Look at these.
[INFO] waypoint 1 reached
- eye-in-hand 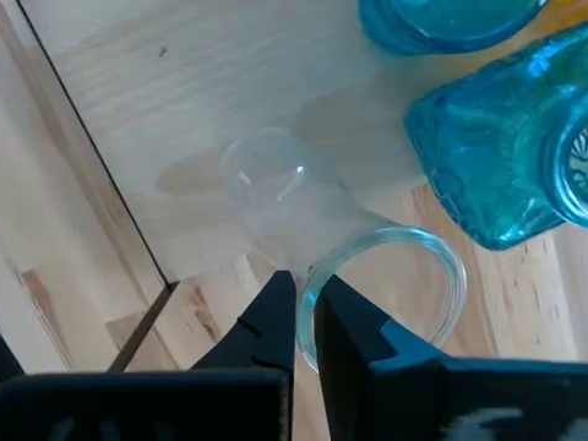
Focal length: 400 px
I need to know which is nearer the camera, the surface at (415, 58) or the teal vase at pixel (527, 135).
The teal vase at pixel (527, 135).
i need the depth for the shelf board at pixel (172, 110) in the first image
23.1 centimetres.
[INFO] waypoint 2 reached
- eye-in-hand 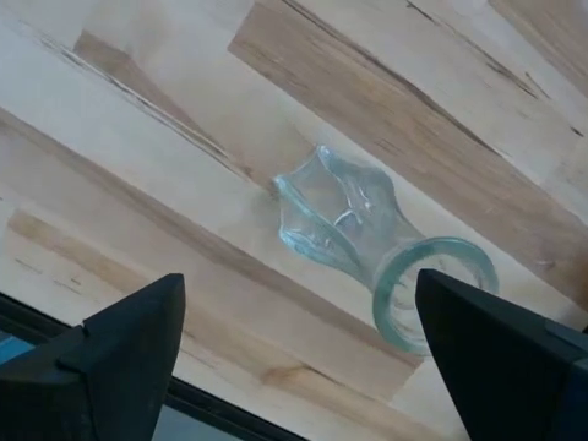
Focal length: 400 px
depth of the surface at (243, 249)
23.5 centimetres.
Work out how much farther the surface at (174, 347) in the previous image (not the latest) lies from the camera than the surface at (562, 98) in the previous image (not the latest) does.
20.4 centimetres.
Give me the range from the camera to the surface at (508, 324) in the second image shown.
7.6 centimetres.
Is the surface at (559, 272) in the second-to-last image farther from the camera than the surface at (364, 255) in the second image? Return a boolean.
True
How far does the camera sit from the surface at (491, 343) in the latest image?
7.8 centimetres.
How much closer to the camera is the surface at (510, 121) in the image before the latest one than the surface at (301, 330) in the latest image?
12.6 centimetres.
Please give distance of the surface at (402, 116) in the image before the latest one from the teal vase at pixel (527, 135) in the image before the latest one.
11.7 centimetres.
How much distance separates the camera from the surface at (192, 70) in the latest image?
20.4 centimetres.
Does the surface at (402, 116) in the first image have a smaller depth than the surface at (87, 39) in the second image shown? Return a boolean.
False
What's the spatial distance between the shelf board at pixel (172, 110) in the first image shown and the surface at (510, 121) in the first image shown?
17.6 centimetres.
